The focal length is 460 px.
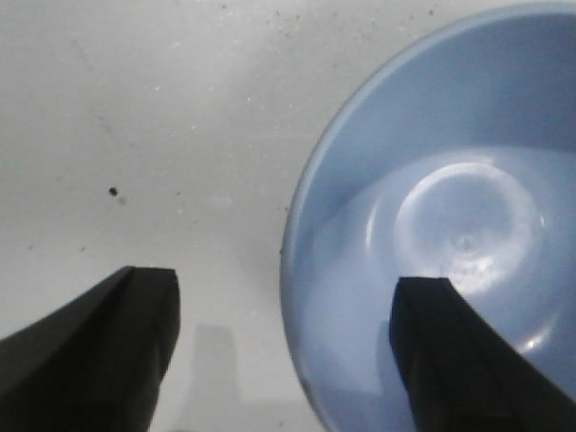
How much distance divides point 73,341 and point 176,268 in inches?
4.06

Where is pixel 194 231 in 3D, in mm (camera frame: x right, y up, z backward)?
(-37, -6, -182)

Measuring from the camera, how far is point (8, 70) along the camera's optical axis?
17.8 centimetres

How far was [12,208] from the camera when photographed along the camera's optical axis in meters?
0.183

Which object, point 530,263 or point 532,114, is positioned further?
point 530,263

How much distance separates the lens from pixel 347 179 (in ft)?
0.508

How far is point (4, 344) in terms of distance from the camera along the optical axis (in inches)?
3.09

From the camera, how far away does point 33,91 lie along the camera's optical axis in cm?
17.8

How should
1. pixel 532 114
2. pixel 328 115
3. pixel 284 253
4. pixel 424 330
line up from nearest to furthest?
1. pixel 424 330
2. pixel 284 253
3. pixel 532 114
4. pixel 328 115

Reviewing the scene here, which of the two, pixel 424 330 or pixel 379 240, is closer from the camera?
pixel 424 330

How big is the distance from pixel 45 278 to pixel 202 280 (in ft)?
0.201

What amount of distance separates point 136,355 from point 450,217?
5.17 inches

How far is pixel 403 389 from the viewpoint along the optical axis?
15.0 cm

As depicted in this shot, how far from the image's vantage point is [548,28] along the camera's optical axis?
0.123 meters

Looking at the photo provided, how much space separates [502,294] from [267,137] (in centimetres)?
10.7

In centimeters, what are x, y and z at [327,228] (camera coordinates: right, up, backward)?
(1.3, -0.4, -15.7)

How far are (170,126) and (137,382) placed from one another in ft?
0.385

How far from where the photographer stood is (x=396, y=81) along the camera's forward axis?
5.08 inches

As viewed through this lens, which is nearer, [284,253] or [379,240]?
[284,253]

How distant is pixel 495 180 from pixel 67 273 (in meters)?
0.169

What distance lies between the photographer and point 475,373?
0.081 m

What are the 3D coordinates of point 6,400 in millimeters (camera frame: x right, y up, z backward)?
(-39, -26, -67)

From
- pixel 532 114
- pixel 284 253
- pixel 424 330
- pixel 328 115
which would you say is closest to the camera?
pixel 424 330
